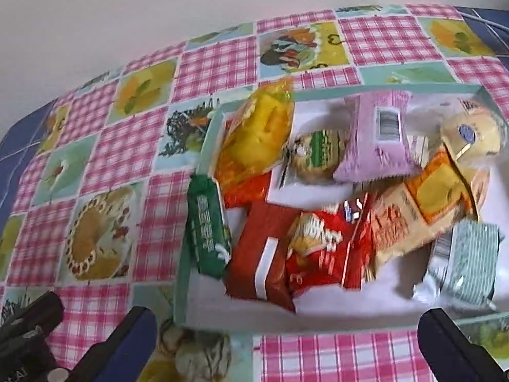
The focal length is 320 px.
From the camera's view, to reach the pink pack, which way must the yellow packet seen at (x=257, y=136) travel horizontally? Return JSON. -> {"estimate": "right"}
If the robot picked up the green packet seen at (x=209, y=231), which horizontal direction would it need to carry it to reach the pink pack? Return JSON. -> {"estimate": "right"}
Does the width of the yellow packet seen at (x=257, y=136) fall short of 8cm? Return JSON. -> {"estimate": true}
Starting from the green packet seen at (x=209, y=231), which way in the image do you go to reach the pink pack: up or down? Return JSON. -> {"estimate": "up"}
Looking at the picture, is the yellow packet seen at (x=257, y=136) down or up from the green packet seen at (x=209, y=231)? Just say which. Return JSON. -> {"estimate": "up"}
